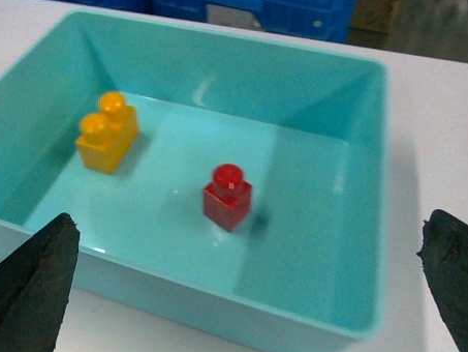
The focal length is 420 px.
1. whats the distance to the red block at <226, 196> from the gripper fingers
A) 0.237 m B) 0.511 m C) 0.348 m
A
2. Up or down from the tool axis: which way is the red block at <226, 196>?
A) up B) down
B
